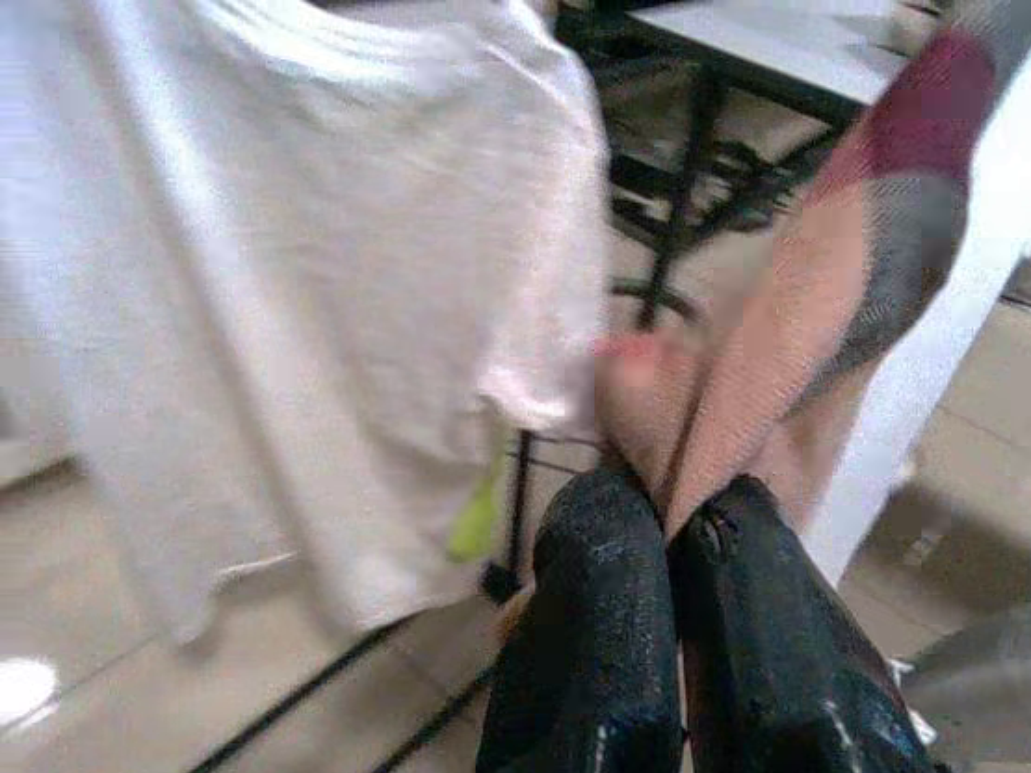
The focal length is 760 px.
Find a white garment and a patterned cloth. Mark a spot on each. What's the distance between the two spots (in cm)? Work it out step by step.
White garment: at (303, 233), depth: about 46.9 cm
Patterned cloth: at (762, 404), depth: about 8.1 cm
Difference in the image plane: about 24.1 cm
Depth difference = 46.9 - 8.1 = 38.8 cm
Straight-line distance = sqrt(difference in the image plane^2 + depth difference^2) = sqrt(24.1^2 + 38.8^2) = 45.7 cm
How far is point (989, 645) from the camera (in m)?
0.482
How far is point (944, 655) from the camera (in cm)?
51.3
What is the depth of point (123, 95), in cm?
40.0
